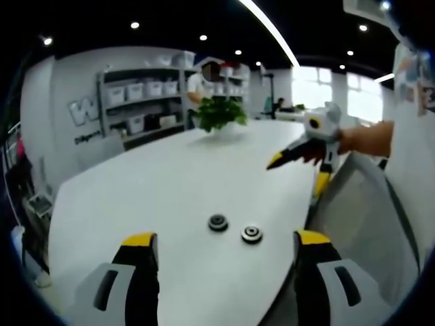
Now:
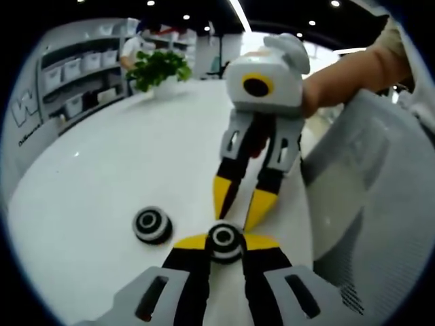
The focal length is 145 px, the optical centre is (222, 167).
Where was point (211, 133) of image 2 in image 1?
[258, 177]
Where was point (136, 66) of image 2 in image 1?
[201, 110]
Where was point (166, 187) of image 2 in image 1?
[227, 206]
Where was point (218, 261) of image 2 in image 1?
[247, 241]
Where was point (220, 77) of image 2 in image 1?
[273, 117]
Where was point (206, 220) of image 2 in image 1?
[246, 224]
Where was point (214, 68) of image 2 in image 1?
[267, 108]
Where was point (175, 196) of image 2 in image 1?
[232, 212]
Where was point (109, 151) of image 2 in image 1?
[186, 178]
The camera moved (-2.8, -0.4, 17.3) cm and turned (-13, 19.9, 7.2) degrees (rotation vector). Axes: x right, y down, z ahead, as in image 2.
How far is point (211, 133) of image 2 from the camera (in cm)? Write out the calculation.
In image 1: (258, 177)
Lens distortion: small
With the camera's turn undone = (258, 177) rotated by (13, -19.9, -7.2) degrees = (206, 142)
Shift in y = 142 - 133 = 9 px, too small to triangulate
Depth ≈ 33.0 cm
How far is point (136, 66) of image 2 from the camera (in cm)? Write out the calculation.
In image 1: (201, 110)
Lens distortion: too large to triangulate
Depth ≈ 51.0 cm
